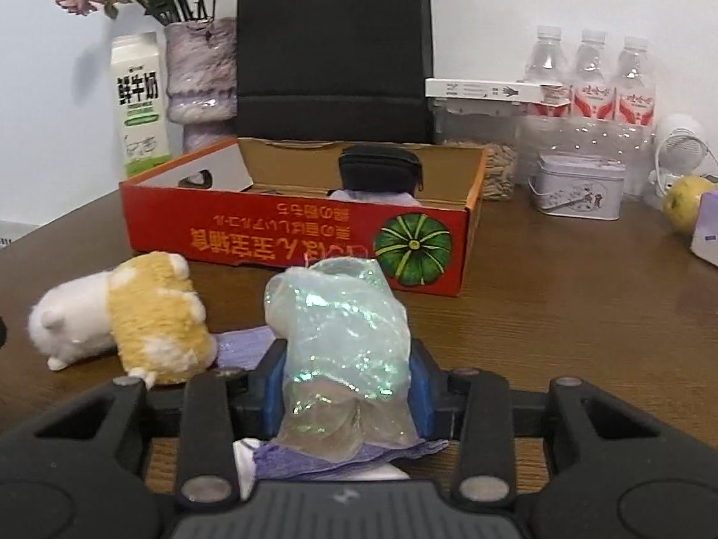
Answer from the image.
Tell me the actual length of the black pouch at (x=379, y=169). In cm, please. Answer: 7.3 cm
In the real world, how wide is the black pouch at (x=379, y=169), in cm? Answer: 4.2 cm
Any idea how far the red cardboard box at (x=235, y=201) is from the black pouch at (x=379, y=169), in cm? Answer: 12.5 cm
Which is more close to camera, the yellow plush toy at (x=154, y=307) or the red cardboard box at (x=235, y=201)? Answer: the yellow plush toy
